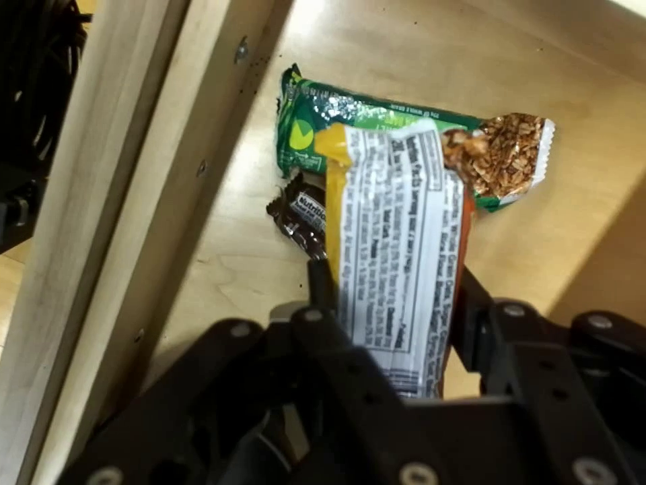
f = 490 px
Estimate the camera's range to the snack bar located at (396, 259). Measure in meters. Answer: It's about 0.143 m away.
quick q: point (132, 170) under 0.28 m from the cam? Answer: Yes.
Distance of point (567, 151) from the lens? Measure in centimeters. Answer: Roughly 26.0 cm.
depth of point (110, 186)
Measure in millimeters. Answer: 159 mm or so.
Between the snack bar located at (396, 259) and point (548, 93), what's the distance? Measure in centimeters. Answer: Roughly 16.1 cm in a straight line.
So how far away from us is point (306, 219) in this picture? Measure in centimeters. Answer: Estimated at 24.8 cm.
